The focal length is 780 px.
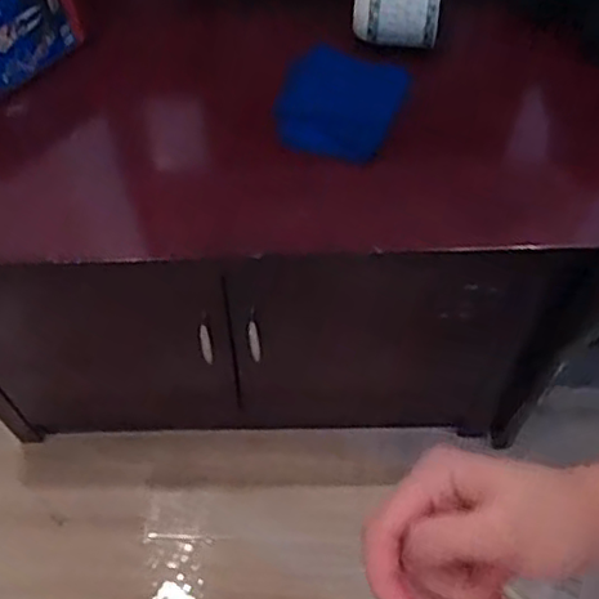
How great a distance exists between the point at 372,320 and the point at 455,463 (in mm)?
752

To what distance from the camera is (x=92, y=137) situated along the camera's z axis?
1.60 m

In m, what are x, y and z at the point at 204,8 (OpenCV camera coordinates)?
(-0.157, -0.475, 1.294)

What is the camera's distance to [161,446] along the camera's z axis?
1.47m

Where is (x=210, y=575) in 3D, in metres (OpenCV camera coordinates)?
(-0.159, 0.494, 1.374)

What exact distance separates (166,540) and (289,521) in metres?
0.23

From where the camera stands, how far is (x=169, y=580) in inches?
53.80

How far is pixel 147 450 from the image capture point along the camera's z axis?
146.9 centimetres

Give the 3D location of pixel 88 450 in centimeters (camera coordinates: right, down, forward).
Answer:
(-40.1, 28.6, 145.3)

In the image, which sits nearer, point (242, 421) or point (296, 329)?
point (296, 329)

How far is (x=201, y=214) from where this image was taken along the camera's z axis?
1784mm

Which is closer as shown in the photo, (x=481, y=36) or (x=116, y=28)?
(x=481, y=36)

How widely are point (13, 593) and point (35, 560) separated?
0.219 feet

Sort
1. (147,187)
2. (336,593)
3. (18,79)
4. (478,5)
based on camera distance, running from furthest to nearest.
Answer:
1. (147,187)
2. (336,593)
3. (478,5)
4. (18,79)

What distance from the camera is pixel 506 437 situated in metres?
1.47

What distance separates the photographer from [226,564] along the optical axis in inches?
54.62

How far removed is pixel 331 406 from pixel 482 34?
2.175ft

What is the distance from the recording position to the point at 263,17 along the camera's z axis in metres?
1.27

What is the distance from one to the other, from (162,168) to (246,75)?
1.134 ft

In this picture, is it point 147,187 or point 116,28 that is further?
point 147,187

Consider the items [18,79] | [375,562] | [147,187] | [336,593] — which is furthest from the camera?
[147,187]

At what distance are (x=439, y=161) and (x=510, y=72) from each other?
0.587ft

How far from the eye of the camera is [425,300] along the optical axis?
104.6cm
